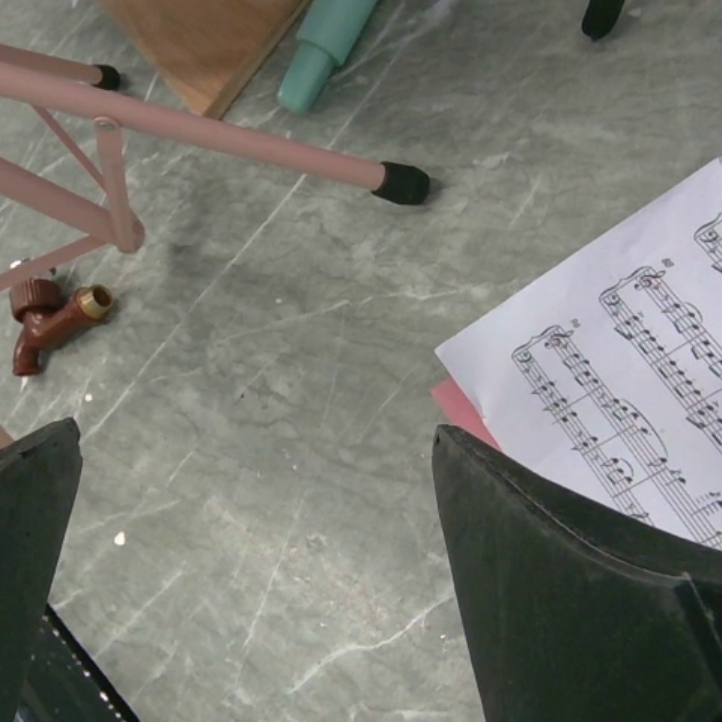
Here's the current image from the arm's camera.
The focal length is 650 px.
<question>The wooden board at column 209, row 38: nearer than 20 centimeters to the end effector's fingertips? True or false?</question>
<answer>False.</answer>
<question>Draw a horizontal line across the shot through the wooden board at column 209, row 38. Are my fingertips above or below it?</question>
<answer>Below.</answer>
